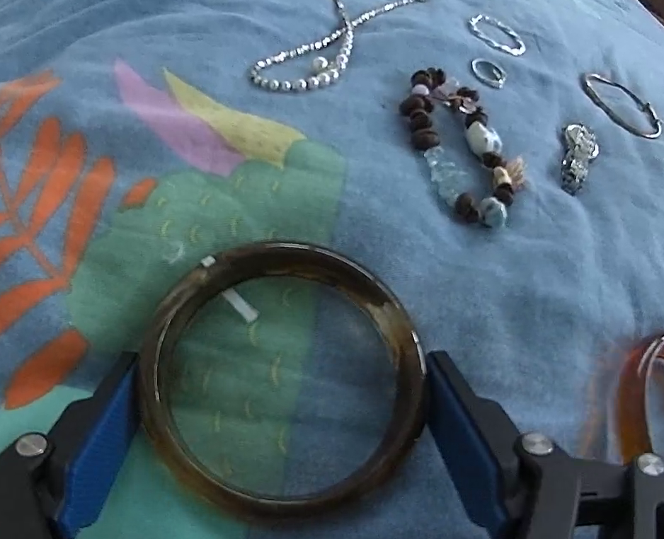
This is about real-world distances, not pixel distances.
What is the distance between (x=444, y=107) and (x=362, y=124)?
0.146 feet

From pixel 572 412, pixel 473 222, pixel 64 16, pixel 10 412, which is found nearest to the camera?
pixel 10 412

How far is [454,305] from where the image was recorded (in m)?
0.132

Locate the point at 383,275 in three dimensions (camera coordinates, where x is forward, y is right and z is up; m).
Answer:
(0.133, 0.016, -0.002)

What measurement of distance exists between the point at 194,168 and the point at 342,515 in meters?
0.115

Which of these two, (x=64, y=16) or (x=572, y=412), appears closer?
(x=572, y=412)

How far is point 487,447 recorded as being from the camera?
0.080m

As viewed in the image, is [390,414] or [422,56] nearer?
[390,414]

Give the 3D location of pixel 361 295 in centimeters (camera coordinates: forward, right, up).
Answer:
(12.4, 0.8, -0.7)

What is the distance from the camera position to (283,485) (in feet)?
0.324

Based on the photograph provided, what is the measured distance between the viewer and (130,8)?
0.182 m

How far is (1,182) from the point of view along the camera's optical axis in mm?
120

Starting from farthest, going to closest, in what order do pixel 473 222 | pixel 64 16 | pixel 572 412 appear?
pixel 64 16, pixel 473 222, pixel 572 412

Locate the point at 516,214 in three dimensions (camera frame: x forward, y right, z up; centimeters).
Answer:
(15.9, 7.3, 2.0)

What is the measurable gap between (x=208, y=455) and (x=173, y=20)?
7.67 inches

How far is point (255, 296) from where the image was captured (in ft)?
0.401

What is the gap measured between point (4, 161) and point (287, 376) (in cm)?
12.9

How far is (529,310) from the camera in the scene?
0.137 metres

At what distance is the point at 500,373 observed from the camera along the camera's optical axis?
124mm

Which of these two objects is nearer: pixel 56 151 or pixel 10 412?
pixel 10 412

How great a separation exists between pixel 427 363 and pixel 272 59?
0.467ft

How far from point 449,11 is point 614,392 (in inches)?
9.42

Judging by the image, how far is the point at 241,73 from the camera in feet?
0.546
